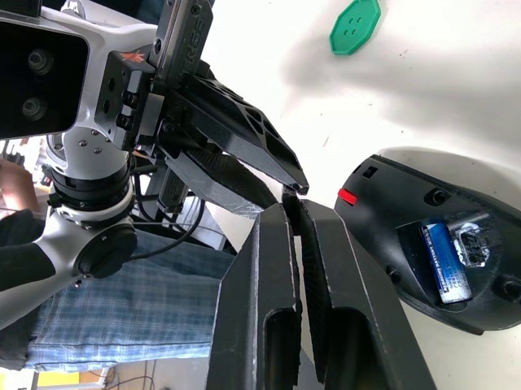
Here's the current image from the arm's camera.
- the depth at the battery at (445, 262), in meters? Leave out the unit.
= 0.138
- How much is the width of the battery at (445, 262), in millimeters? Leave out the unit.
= 11
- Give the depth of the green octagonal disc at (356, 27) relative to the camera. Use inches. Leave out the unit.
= 9.6
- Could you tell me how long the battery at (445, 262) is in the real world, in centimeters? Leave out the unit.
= 3.4
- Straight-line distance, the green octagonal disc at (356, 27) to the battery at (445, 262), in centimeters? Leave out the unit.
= 19.0
